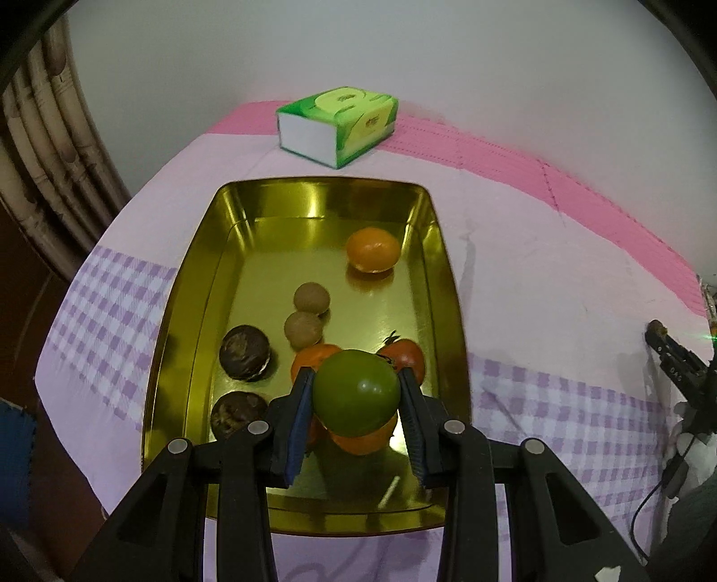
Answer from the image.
* **the round green fruit at pixel 356,393/pixel 266,386 closer to camera:** The round green fruit at pixel 356,393.
* **closer to camera (pixel 242,111 vs the orange at pixel 373,249):** The orange at pixel 373,249.
* **far object pixel 454,141 vs pixel 503,386:** Pixel 454,141.
* **3D dist the orange at pixel 373,249 to the round green fruit at pixel 356,393:** 12.7 centimeters.
* **camera depth of the gold tray at pixel 196,286:** 17.8 centimeters.
* **pixel 408,411 depth (from camera):** 8.8 centimeters.
